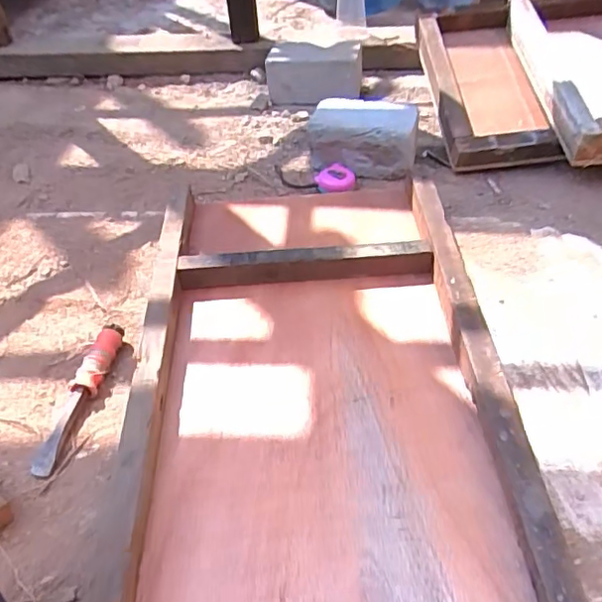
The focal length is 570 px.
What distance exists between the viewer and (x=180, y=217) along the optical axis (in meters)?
0.86

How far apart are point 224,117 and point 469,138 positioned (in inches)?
22.16

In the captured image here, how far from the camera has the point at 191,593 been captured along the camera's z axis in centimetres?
51.2

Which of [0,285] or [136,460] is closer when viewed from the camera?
[136,460]

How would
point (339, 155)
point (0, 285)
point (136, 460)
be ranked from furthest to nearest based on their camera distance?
point (339, 155) > point (0, 285) > point (136, 460)

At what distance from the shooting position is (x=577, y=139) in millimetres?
890

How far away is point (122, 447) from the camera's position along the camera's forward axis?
0.58 metres

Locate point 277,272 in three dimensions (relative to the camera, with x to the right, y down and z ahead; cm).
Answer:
(-3.3, -4.0, 78.9)

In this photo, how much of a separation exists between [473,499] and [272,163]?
77.4cm

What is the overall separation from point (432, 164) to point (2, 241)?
77.1 centimetres

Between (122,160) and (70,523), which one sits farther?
(122,160)

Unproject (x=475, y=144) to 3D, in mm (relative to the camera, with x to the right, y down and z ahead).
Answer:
(310, -278, 993)

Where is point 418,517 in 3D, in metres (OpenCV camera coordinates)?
(0.113, 0.208, 0.546)

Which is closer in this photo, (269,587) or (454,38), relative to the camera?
(269,587)

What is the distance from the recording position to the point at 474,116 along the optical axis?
1.08 m

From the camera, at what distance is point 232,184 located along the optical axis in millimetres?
1060

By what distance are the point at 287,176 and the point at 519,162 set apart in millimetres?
423

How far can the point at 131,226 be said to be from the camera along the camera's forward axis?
96.9 cm

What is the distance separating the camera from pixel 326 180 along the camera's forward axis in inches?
39.25

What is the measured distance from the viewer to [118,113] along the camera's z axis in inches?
52.35

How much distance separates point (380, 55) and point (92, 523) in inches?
46.22

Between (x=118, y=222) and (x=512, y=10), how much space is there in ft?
2.90

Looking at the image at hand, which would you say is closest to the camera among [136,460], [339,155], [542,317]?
[136,460]
